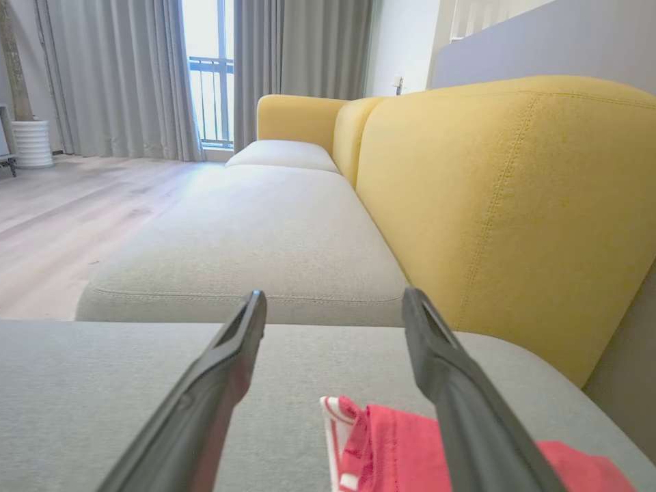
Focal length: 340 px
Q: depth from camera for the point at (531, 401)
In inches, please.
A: 12.1
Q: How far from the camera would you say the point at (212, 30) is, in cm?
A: 322.1
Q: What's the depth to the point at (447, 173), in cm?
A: 55.6
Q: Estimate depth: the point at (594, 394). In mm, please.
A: 563
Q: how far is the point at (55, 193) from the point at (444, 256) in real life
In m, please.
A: 2.454
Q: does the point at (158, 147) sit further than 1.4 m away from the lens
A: Yes
